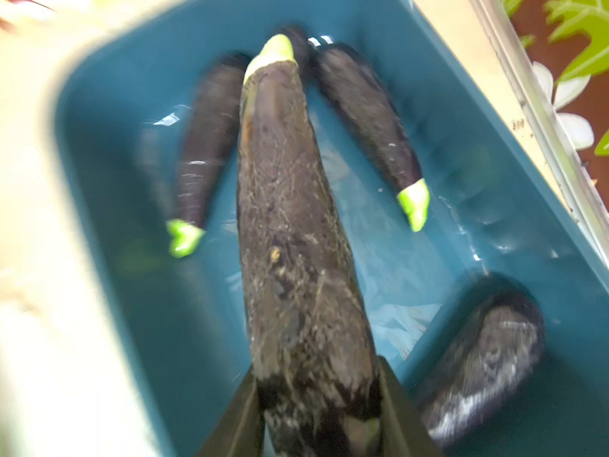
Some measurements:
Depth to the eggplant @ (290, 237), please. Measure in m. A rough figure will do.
roughly 0.07 m
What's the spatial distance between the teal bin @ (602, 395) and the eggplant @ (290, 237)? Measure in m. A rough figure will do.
roughly 0.19 m
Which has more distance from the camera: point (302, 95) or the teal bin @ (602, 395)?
the teal bin @ (602, 395)
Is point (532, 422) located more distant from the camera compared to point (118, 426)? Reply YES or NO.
NO
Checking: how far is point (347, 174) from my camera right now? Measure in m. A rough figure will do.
roughly 0.23 m
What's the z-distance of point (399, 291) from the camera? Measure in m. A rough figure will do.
roughly 0.21 m
